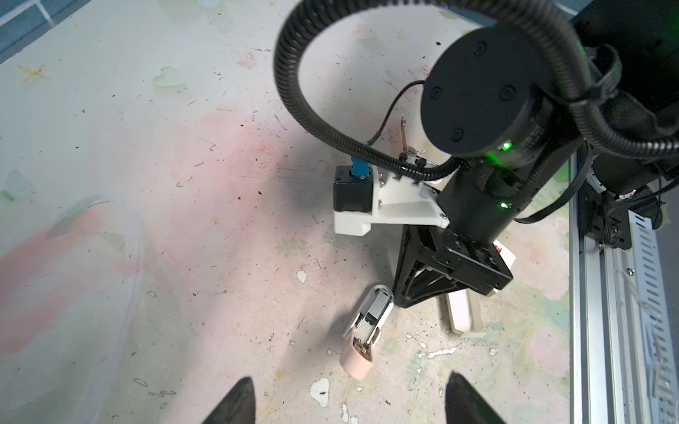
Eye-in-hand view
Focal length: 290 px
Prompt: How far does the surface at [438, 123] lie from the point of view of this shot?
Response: about 0.154 metres

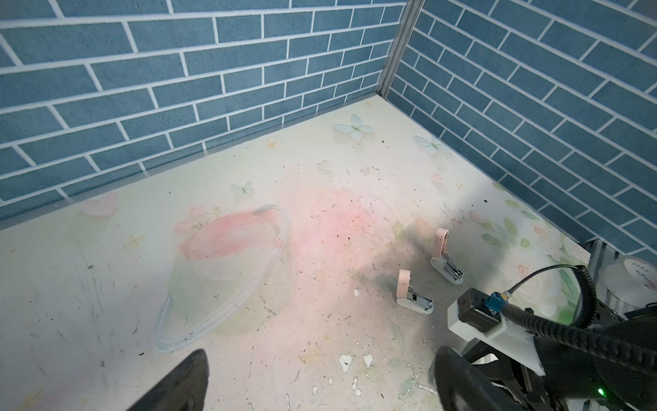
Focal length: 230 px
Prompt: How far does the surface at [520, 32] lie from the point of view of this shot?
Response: about 0.520 metres

